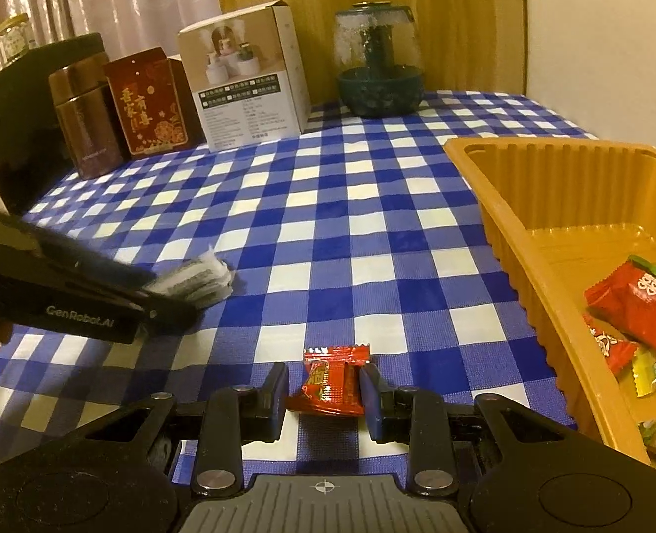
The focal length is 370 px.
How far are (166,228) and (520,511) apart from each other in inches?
14.02

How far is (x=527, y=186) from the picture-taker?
0.779 feet

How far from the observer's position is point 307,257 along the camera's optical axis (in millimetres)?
264

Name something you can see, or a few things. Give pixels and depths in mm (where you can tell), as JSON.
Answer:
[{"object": "orange tray", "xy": [514, 217], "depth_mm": 156}, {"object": "glass-domed ornament", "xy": [377, 64]}, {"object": "small red candy wrapper", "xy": [330, 381], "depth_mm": 137}, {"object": "red box", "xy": [151, 101], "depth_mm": 468}, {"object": "brown canister", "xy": [84, 119], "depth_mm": 457}, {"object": "white product box", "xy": [245, 79], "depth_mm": 426}]

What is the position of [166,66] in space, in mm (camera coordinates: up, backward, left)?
(287, -437, 227)

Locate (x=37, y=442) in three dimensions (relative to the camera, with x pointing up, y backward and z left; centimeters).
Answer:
(-10.7, -15.8, 18.2)

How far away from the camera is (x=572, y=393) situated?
129 mm

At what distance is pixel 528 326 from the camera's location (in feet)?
0.610

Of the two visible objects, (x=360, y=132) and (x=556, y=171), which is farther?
(x=360, y=132)

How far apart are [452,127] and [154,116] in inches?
16.71

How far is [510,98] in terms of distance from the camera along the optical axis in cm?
54.3

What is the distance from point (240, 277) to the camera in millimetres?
257

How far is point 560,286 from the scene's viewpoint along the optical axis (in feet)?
0.390

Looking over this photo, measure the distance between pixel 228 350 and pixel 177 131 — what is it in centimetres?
42.4

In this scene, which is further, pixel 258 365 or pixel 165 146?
pixel 165 146

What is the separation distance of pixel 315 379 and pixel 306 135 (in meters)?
0.394

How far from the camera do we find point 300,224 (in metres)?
0.302

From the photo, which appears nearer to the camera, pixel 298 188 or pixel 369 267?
pixel 369 267
